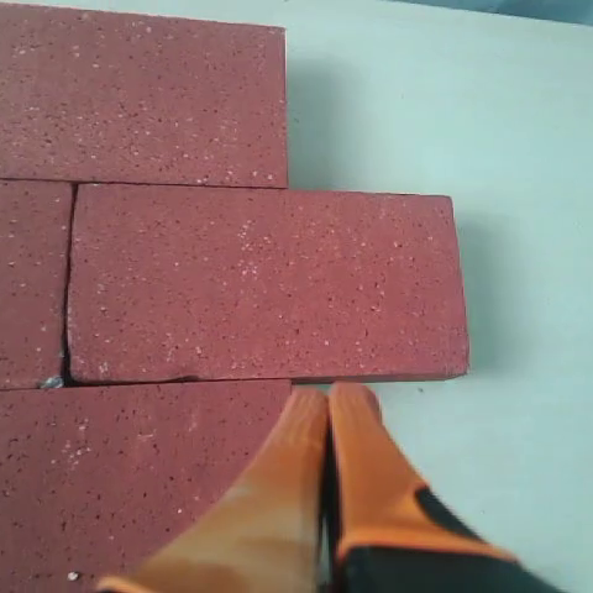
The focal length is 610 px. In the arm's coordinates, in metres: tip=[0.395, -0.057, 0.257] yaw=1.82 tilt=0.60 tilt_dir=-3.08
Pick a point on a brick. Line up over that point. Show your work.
Brick: at (205, 283)
Where the gripper would land: (270, 416)
Offset right in the picture ≈ -0.042 m
Offset up in the picture ≈ 0.075 m
Picture right, in the arm's axes = (cos(yaw), sin(yaw)) = (cos(1.82), sin(1.82)) = (-0.247, 0.969)
Picture up, in the arm's axes = (-sin(yaw), cos(yaw)) = (-0.969, -0.247)
Move = offset right × picture right + offset up × picture up = -0.042 × (-0.247, 0.969) + 0.075 × (-0.969, -0.247) = (-0.062, -0.059) m
New position = tip + move = (0.395, -0.057) + (-0.062, -0.059) = (0.333, -0.116) m
Length of the move = √((-0.062)² + (-0.059)²) = 0.086 m
Lined up before moving (within 0.02 m)? 0.086 ≥ 0.02, so no
